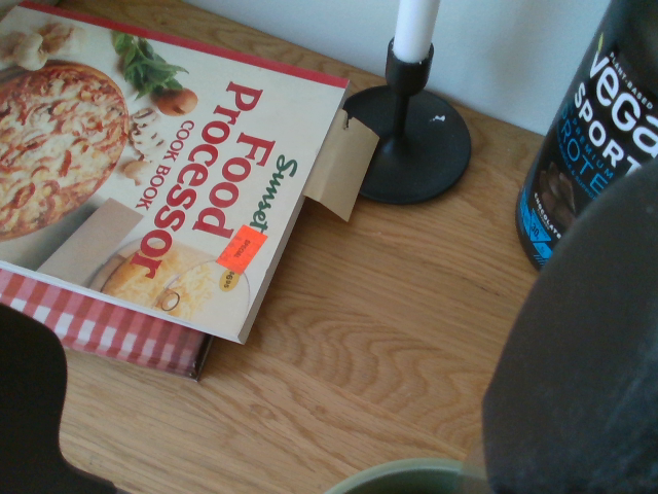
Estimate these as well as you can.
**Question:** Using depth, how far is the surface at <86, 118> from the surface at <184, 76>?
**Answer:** approx. 7.4 centimeters

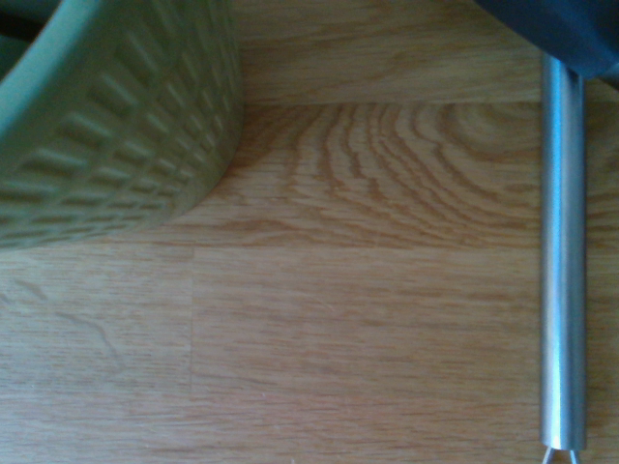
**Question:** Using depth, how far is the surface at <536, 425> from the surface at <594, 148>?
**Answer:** approx. 9.7 centimeters

